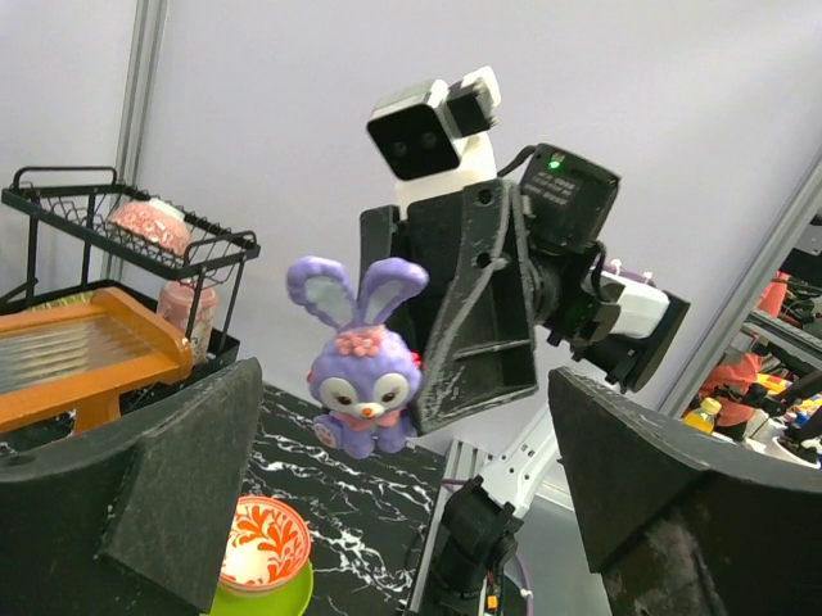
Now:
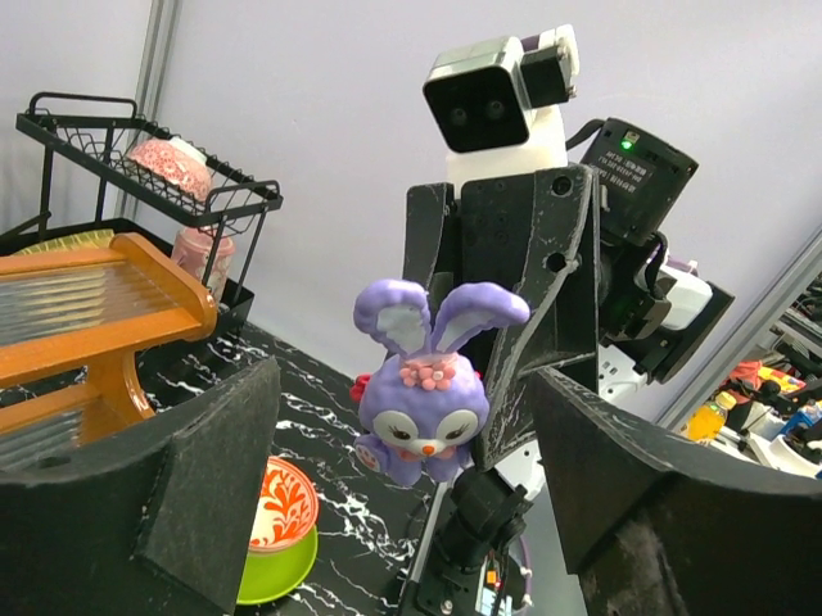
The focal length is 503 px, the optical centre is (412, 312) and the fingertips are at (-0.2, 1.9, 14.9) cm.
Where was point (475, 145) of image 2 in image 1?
[417, 173]
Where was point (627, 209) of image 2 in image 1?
[561, 220]
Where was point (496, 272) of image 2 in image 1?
[441, 278]
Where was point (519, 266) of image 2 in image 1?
[454, 267]
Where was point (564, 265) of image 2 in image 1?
[489, 261]
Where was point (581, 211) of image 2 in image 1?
[501, 215]
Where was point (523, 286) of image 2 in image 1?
[456, 283]
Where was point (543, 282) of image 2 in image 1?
[473, 278]
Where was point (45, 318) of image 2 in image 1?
[31, 371]
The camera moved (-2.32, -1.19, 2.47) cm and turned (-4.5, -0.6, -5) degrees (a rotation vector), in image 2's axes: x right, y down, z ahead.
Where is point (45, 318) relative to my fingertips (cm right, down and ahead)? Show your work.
In image 1: (31, 371)
Lens distortion: small
Corrected for the turn = (31, 371) rotated by (4.5, 0.6, 5) degrees = (39, 298)
Shift in y = 298 - 318 = -20 px
Pixels from centre = 298 - 312 = -14 px
Depth = (focal length * move down - pixels from centre * move ahead) / shift = (503 * (-1.19) - (-14) * 2.47) / (-20) = (-598.57 - (-34.58)) / (-20) = -563.99 / (-20) = 28.2 cm
Right of the camera ~ -20.9 cm
Down from the camera ~ 0.4 cm
Offset = (right, down, depth) - fingertips = (-20.9, 0.4, 28.2) - (-0.2, 1.9, 14.9) = (-20.7, -1.5, 13.3) cm
If I closed now, would that point be between the fingertips? no
